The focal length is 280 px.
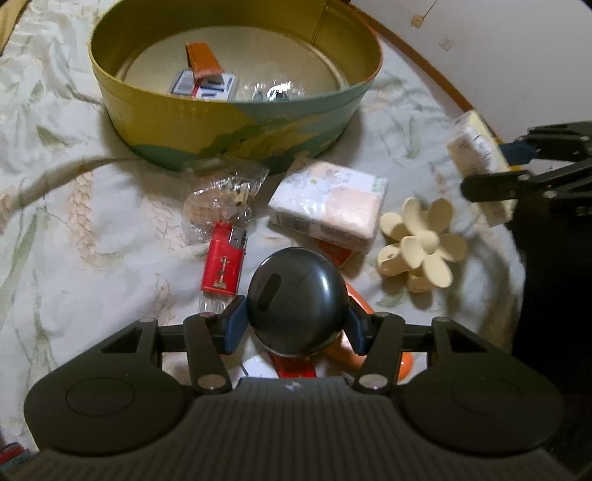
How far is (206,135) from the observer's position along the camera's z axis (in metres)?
0.16

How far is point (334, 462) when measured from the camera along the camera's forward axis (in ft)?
0.12

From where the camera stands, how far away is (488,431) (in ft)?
0.12

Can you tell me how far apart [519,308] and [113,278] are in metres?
0.41

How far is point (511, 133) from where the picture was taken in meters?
1.33

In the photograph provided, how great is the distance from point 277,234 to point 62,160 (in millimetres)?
190

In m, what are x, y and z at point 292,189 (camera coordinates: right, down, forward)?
(-0.001, -0.035, 0.181)

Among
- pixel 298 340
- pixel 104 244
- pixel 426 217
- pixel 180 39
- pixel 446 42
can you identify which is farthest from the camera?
pixel 446 42

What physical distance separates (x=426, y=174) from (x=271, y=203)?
0.625 feet

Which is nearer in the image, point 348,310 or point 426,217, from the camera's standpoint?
point 348,310

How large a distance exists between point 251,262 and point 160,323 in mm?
71

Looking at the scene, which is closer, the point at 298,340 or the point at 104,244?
the point at 298,340

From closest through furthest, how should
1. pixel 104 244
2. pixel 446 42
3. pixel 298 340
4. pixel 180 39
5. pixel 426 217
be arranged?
1. pixel 298 340
2. pixel 104 244
3. pixel 426 217
4. pixel 180 39
5. pixel 446 42

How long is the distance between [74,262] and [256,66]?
10.12 inches

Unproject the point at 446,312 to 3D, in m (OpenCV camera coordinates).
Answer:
(0.136, 0.062, 0.216)

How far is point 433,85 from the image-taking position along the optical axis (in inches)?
60.07

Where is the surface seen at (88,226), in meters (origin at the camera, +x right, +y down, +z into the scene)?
(-0.147, -0.011, 0.158)

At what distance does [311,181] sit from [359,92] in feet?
0.25

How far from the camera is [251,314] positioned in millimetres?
131

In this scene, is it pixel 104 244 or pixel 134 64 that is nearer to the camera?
pixel 104 244

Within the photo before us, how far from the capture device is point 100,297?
0.474 feet

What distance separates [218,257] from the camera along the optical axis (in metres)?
0.17

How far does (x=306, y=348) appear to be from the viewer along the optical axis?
120mm
